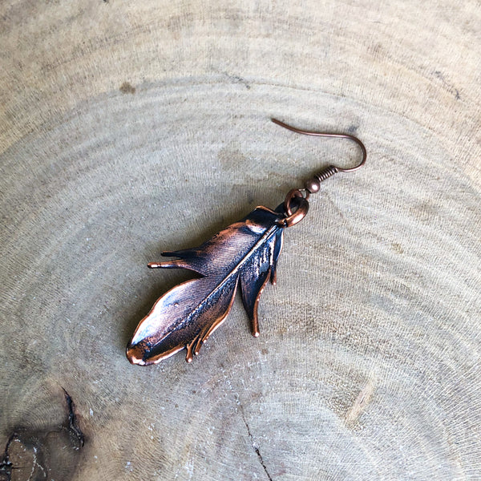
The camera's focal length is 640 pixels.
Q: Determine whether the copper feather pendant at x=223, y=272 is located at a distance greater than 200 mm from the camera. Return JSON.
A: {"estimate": false}
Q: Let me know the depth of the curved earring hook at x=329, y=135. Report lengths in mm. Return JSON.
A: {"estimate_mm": 112}
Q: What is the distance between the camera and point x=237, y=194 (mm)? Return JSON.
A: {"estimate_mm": 113}
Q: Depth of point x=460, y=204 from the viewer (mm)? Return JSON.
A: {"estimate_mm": 110}
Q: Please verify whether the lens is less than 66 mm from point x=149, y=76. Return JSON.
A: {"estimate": false}
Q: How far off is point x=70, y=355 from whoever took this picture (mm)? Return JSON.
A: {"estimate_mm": 107}
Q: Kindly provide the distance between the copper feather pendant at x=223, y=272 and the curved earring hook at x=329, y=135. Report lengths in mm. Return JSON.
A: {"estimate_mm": 31}
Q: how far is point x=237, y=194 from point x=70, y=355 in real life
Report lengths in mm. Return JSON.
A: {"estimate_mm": 40}
